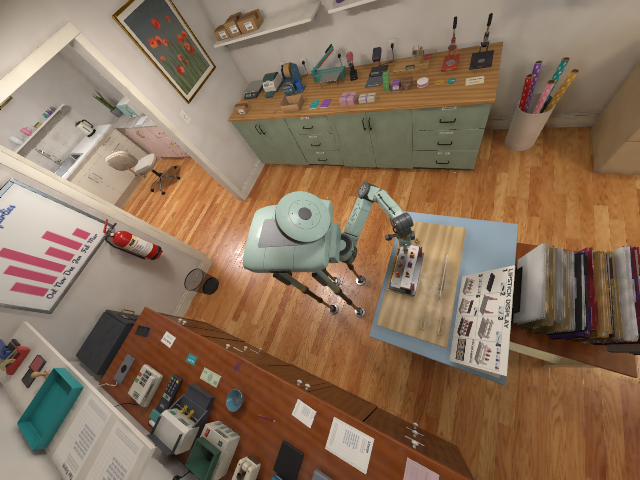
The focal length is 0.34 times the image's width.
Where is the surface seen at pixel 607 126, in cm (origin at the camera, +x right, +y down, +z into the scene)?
(238.0, -94.0, 198.1)

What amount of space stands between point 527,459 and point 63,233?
140.21 inches

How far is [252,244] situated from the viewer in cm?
123.7

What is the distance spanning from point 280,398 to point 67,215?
210.3 centimetres

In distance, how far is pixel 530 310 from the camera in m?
1.09

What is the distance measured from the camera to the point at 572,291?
98.8 cm

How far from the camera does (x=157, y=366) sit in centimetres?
173.2

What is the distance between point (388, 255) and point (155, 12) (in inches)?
120.13

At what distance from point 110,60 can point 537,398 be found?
3996 mm

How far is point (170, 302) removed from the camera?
106.98 inches

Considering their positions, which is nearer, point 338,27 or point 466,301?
point 466,301

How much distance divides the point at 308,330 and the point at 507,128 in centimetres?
291.0

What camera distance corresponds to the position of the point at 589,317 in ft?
3.06

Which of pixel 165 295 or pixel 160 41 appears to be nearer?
pixel 160 41

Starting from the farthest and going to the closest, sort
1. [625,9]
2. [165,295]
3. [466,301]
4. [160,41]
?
[165,295], [160,41], [625,9], [466,301]

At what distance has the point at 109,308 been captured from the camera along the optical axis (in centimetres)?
220.8

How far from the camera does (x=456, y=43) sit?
2034 millimetres

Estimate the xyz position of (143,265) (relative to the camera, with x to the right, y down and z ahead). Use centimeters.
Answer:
(-177.1, 25.6, 240.1)

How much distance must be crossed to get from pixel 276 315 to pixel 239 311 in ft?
1.55

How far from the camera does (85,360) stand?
194.8 cm

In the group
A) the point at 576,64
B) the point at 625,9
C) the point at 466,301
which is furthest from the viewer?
the point at 576,64

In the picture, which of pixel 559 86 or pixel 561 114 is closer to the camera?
pixel 559 86

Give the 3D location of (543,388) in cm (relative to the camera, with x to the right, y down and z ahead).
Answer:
(147.4, 97.9, 157.8)
